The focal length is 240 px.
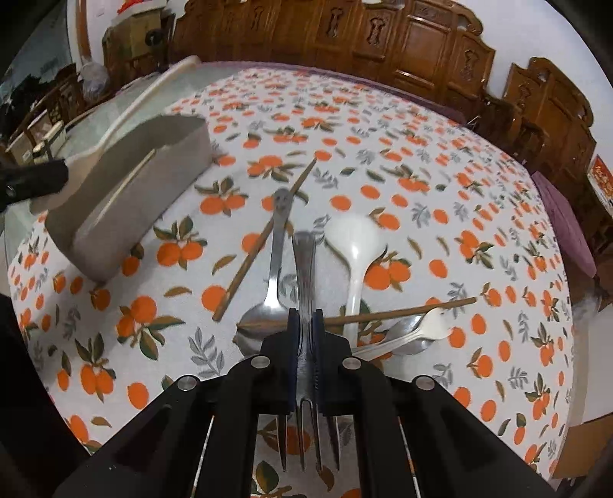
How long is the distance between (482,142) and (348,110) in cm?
35.7

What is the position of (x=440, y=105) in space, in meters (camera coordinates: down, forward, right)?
(-0.722, 0.801, 0.639)

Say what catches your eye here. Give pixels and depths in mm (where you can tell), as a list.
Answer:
- steel fork [305, 307]
- white ladle spoon [354, 245]: 185 mm
- orange-print tablecloth [460, 192]: 267 mm
- steel spoon [274, 268]: 185 mm
- white plastic fork [429, 326]: 147 mm

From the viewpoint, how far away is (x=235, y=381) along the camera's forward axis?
0.218 ft

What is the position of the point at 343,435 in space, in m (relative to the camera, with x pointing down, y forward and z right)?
(0.117, 0.123, 0.026)

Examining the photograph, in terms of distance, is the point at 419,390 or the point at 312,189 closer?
the point at 419,390

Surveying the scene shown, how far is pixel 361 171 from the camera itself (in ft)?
0.856

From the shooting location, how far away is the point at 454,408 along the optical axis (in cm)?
5.1

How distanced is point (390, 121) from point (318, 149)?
0.194 metres

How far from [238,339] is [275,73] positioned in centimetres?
66.0

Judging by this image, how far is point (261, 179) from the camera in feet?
0.788

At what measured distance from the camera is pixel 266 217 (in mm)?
213

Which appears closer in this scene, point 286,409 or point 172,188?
point 286,409

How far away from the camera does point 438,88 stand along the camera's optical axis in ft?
2.534

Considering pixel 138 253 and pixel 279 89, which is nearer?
pixel 138 253

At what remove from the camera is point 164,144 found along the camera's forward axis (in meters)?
0.268

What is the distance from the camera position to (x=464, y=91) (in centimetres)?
71.2

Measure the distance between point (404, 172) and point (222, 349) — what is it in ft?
0.931
